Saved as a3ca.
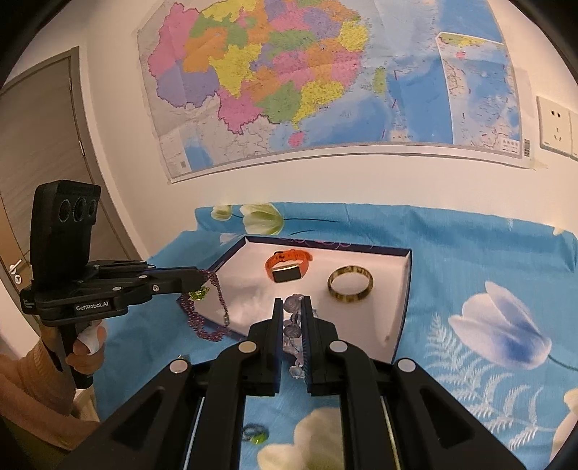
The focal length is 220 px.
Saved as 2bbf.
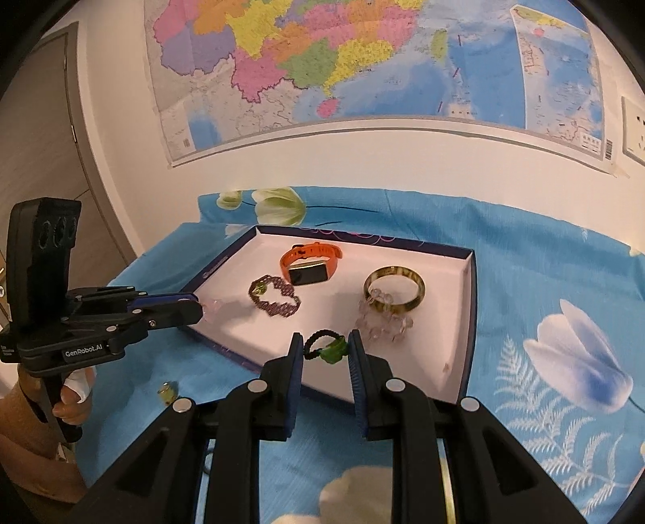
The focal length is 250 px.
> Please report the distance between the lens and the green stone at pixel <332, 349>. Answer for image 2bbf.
0.120 m
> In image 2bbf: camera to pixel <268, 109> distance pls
0.339 m
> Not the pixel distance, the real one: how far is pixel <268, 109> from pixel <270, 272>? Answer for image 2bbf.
0.279 m
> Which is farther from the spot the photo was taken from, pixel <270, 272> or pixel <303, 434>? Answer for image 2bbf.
pixel <270, 272>
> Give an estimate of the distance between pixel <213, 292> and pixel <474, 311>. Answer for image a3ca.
0.378 m
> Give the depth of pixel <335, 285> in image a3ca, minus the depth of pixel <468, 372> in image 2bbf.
0.162 m
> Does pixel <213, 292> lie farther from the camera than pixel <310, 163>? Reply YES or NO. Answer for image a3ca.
NO
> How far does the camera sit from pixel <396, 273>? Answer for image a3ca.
0.283 m
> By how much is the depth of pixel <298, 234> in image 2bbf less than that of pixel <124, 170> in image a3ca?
0.492 m
